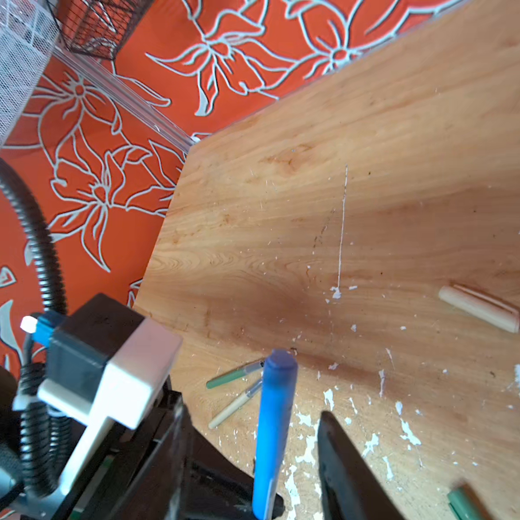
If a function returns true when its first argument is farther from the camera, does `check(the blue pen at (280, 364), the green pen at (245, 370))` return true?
no

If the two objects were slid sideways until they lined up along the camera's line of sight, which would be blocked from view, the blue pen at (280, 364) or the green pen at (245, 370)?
the green pen

